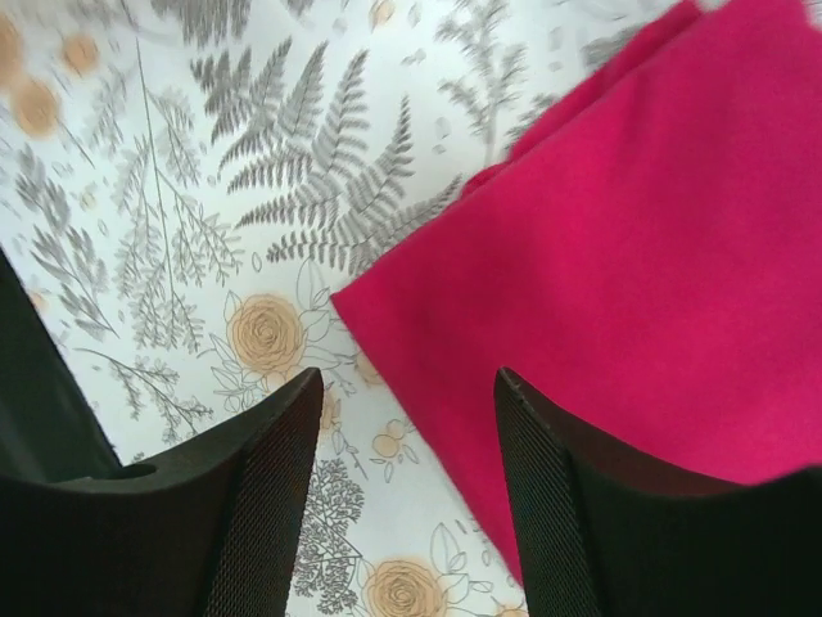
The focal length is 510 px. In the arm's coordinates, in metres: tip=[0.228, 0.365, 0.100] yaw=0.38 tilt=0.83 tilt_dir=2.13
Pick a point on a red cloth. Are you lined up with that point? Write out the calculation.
Red cloth: pixel (635, 266)
Going straight down, the gripper lands at: (438, 350)
Offset right in the picture ≈ 0.076 m
Offset up in the picture ≈ 0.036 m
Picture right, in the arm's axes = (cos(yaw), sin(yaw)) = (cos(0.38), sin(0.38)) = (0.929, 0.371)
Picture up, in the arm's axes = (-sin(yaw), cos(yaw)) = (-0.371, 0.929)
Move = offset right × picture right + offset up × picture up = 0.076 × (0.929, 0.371) + 0.036 × (-0.371, 0.929) = (0.057, 0.062) m
Goal = tip + move = (0.228, 0.365) + (0.057, 0.062) = (0.285, 0.427) m
Distance to move = √(0.057² + 0.062²) = 0.084 m
Lined up (within 0.02 m)? 0.084 ≥ 0.02, so no
